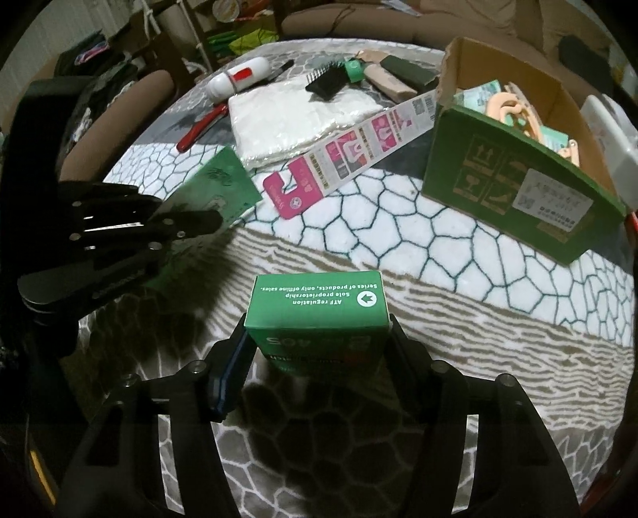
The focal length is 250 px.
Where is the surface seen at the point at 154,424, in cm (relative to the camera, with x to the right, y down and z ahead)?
(-5.6, 5.7, 5.6)

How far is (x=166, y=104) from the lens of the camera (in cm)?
68.4

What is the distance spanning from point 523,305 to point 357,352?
139 mm

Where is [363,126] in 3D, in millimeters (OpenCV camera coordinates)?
(40, -112, 189)

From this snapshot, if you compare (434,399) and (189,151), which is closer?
(434,399)

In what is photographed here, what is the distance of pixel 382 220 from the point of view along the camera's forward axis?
182mm

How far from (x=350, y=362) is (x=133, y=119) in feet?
3.216

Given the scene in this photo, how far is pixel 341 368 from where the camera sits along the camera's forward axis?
12.0cm

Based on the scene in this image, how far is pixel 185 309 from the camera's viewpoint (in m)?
0.176

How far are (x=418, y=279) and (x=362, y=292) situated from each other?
0.077m

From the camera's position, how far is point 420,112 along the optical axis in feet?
0.681

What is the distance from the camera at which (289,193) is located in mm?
186

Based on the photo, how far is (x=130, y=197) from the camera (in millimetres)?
139

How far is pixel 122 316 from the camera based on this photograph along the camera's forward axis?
0.182 m

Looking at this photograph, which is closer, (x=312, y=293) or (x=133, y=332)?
(x=312, y=293)

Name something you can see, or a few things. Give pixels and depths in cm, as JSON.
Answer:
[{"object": "small green box", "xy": [316, 302], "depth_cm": 9.9}, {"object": "pink strip", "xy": [351, 151], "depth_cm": 19.3}]

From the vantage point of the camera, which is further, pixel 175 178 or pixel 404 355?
pixel 175 178

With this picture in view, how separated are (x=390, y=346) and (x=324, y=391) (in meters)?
0.069
